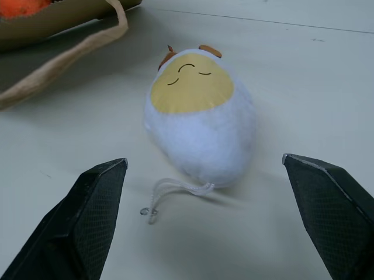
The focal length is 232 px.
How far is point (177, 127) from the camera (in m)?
0.118
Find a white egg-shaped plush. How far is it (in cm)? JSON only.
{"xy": [199, 116], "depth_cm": 11.5}
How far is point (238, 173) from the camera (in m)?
0.113
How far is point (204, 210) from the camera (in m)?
0.125
